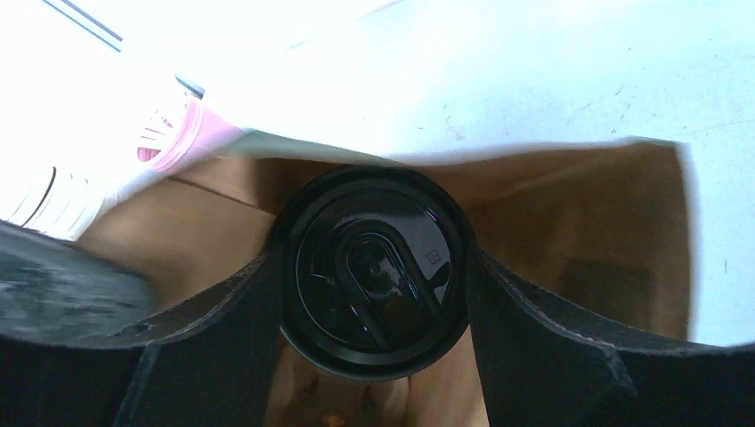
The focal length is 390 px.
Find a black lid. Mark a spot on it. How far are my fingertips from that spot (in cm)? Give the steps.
Where the fingertips would meet: at (376, 257), depth ≈ 14.9 cm
Black lid: at (373, 231), depth ≈ 14.3 cm
Forward = object depth - fingertip depth = 14.3 - 14.9 = -0.6 cm
Right of the fingertips ≈ -0.1 cm
Down from the fingertips ≈ -1.0 cm
Distance = √(forward² + right² + down²) = √((-0.6)² + (-0.1)² + (-1.0)²) = 1.2 cm
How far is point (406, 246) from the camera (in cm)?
14.3
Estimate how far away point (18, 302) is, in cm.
8.2
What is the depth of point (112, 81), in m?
0.733
